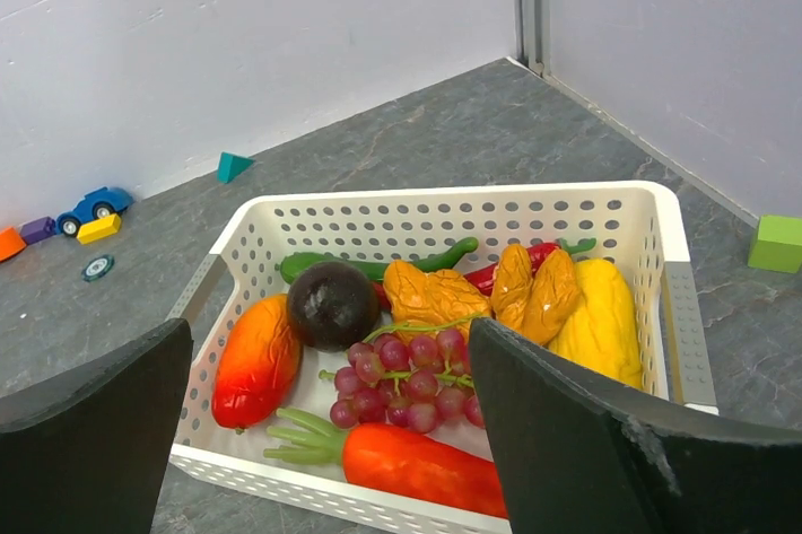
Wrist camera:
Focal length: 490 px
**If a spotlight sweeping sideways lit the green pepper located at (x=434, y=264) first and then the orange-red fruit located at (x=258, y=367), which way was it moving, left or right?**
left

**If this picture were rotated 180 degrees, would the orange-red fruit located at (x=258, y=367) end up to the left or right of the carrot located at (x=394, y=460)?**
right

**When packing items in order from the camera's right side to its left side, would the gripper be packed before the green pepper located at (x=434, y=264)?**
no

**Treating the picture as a map oriented with north at the top, which is further south: the carrot located at (x=394, y=460) or the green pepper located at (x=434, y=264)?**
the carrot

**Rotate this image 180 degrees: would the carrot located at (x=394, y=460) then appear higher than the orange-red fruit located at (x=258, y=367)?**
yes

**A scanner reads this picture one horizontal line at a time, beginning with the bottom line. Which of the orange-red fruit located at (x=258, y=367) or the green pepper located at (x=434, y=264) does it reach first?**
the orange-red fruit

